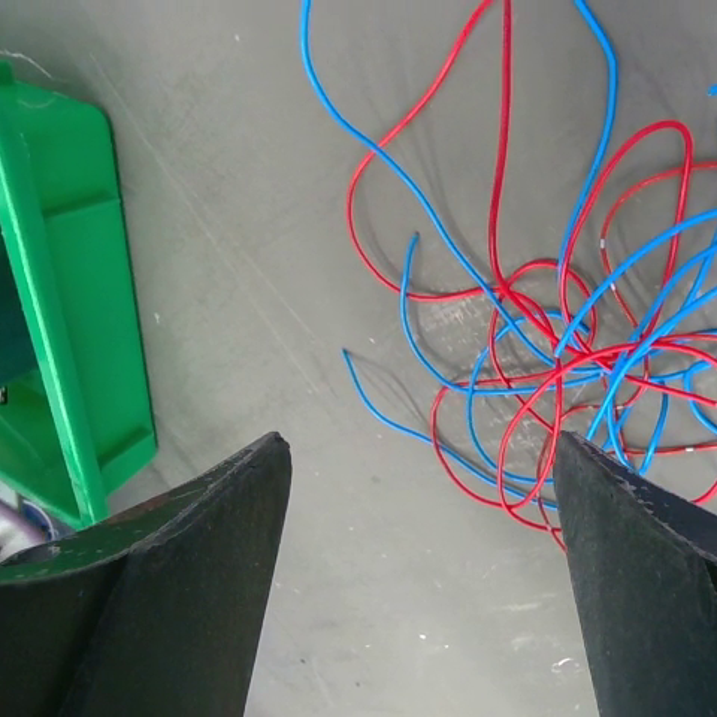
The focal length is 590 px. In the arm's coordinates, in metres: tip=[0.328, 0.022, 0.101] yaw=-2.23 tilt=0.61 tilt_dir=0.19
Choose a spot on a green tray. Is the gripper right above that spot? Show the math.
Green tray: at (69, 436)
Going straight down, the gripper lands at: (525, 329)
Gap right in the picture ≈ -0.216 m
Gap up in the picture ≈ -0.084 m
Picture right, in the arm's axes = (cos(yaw), sin(yaw)) = (cos(-2.23), sin(-2.23)) = (-0.612, -0.790)
Picture up, in the arm's axes = (-sin(yaw), cos(yaw)) = (0.790, -0.612)
Move = gap right × picture right + gap up × picture up = -0.216 × (-0.612, -0.790) + (-0.084) × (0.790, -0.612) = (0.066, 0.222) m
New position = tip + move = (0.328, 0.022) + (0.066, 0.222) = (0.394, 0.244) m
Length of the move = √(0.066² + 0.222²) = 0.232 m
Lined up (within 0.02 m)? 0.232 ≥ 0.02, so no
